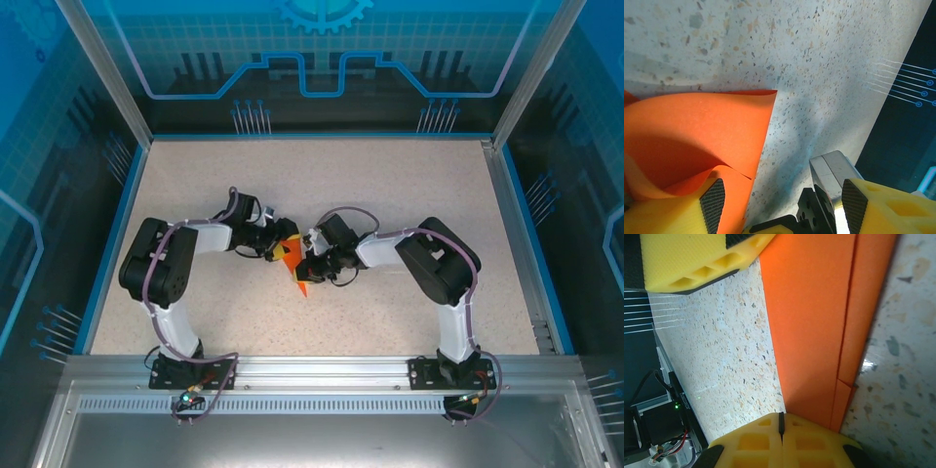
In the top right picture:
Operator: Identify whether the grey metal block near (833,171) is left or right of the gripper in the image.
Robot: Right.
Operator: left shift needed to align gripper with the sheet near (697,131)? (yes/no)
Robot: Yes.
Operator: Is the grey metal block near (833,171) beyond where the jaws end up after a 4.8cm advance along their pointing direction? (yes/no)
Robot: No.
